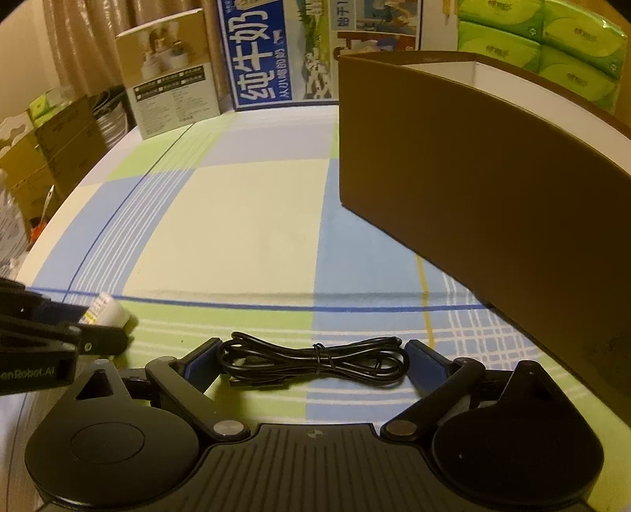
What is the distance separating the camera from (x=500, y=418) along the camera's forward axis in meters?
0.053

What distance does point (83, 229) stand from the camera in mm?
245

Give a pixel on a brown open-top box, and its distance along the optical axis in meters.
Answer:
[473, 177], 0.128 meters

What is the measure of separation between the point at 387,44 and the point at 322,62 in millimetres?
95

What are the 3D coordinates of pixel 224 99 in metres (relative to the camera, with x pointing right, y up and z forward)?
(-0.136, 0.270, 0.380)

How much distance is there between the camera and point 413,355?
0.416 ft

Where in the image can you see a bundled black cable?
[315, 360]

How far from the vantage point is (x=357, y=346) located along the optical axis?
148 mm

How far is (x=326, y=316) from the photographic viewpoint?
0.566 feet

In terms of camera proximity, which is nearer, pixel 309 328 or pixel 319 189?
pixel 309 328

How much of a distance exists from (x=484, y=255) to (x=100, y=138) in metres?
1.359

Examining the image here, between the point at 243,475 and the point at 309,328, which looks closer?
the point at 243,475

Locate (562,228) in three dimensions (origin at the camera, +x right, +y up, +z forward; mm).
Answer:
(115, 22, 100)

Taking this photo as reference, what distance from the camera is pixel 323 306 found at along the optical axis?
0.581 ft

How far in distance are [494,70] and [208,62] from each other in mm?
375

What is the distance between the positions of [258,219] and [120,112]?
1.311 metres

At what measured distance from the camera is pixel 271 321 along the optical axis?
17.2cm

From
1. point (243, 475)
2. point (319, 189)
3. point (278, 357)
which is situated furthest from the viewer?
point (319, 189)

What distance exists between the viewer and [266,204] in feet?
0.792
